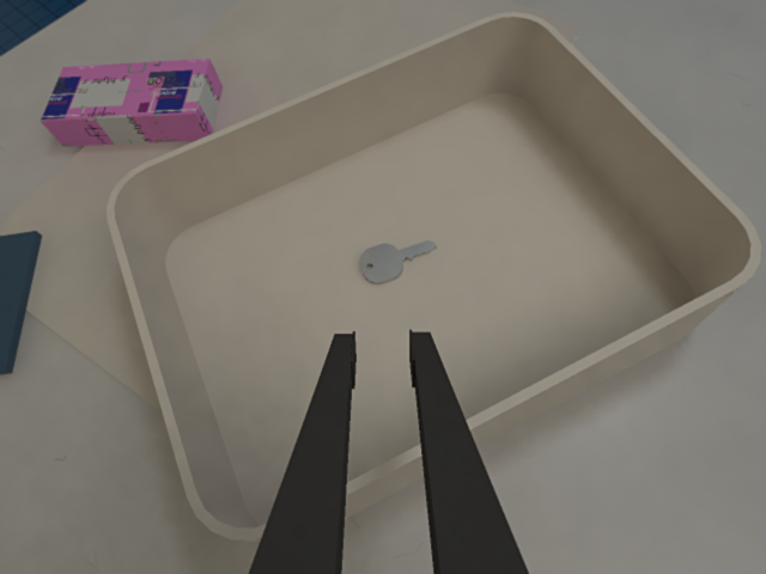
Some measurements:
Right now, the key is 13.1cm from the gripper tips.
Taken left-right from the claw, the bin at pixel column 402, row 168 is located 1.5cm to the right.
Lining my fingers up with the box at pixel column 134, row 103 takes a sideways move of 16.3cm to the left.
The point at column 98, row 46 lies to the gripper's left.
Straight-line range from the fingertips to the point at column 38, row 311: 25.2cm.
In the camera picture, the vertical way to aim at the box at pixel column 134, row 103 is up.
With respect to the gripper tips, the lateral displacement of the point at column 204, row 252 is 10.7cm to the left.
